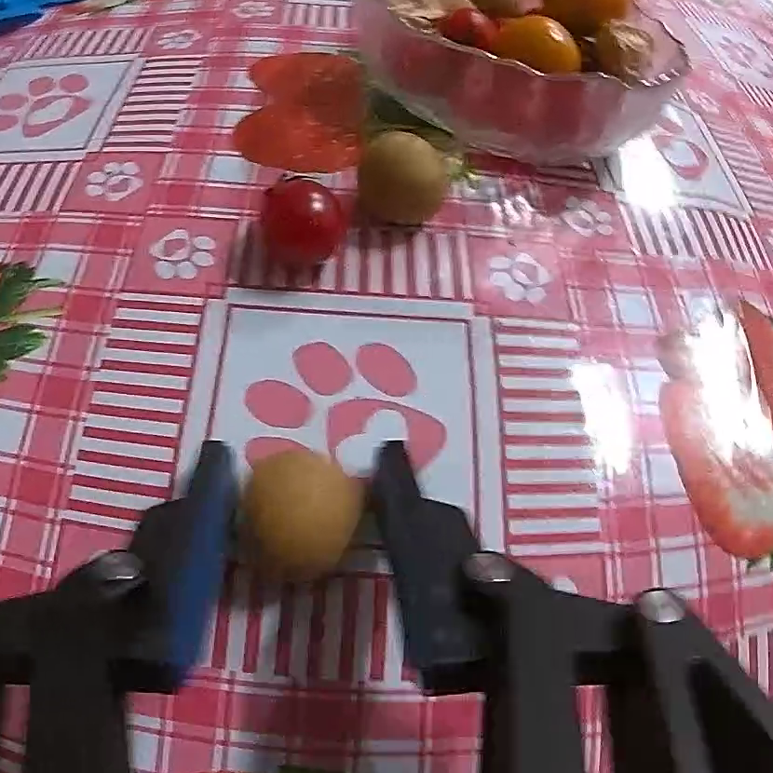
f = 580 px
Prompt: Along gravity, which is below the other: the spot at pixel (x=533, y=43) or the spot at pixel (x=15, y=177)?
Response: It's the spot at pixel (x=15, y=177).

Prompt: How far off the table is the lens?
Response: The camera is at 12.7 centimetres.

